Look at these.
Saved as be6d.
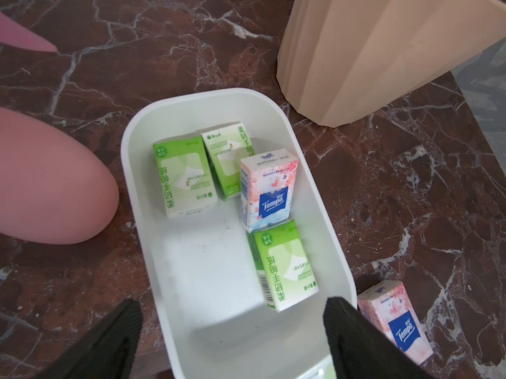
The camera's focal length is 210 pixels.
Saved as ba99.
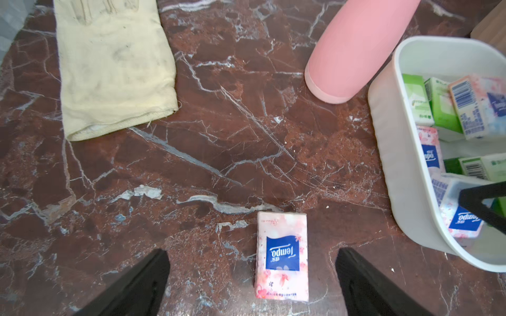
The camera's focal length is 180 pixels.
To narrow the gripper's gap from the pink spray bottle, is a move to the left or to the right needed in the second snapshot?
right
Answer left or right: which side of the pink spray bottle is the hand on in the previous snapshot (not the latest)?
right
